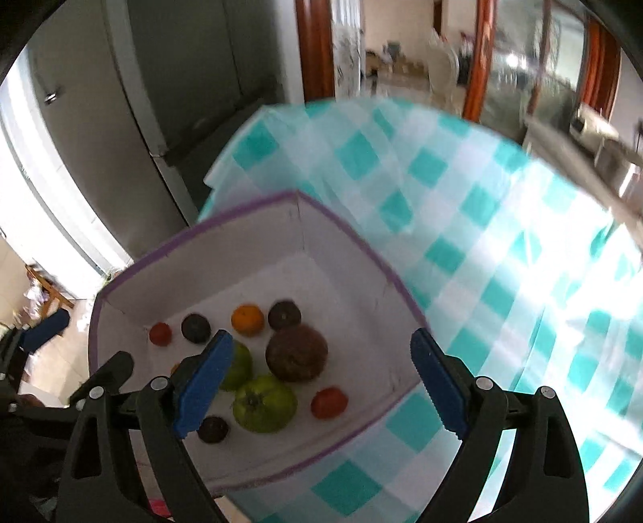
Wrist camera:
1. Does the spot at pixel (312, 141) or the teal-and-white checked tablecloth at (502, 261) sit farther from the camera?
The teal-and-white checked tablecloth at (502, 261)
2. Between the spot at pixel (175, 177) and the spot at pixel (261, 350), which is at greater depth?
The spot at pixel (175, 177)
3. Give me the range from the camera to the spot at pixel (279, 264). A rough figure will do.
36 centimeters
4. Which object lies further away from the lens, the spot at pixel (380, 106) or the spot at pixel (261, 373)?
The spot at pixel (380, 106)
